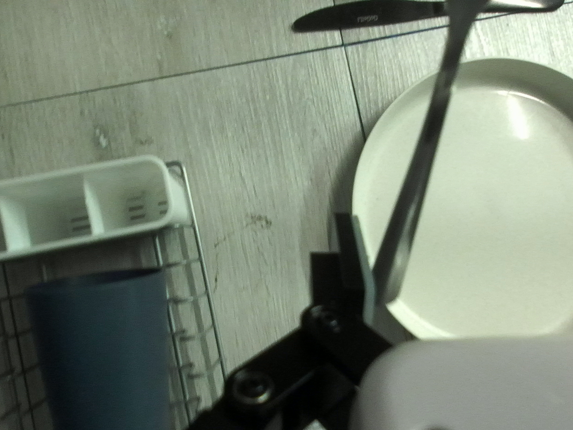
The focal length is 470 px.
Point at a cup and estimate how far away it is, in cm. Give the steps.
Position in the image: (98, 366)
Opposite edges: (42, 377), (168, 368)
Size in pixels = sqrt((168 - 42)^2 + (377 - 368)^2) = 126 px
True size ≈ 7.8 cm
Distance from the camera = focal length * true size / size in pixels = 470 * 7.8 / 126 = 29.1 cm
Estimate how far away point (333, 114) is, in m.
0.400
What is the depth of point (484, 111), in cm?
40.8
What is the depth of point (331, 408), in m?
0.110
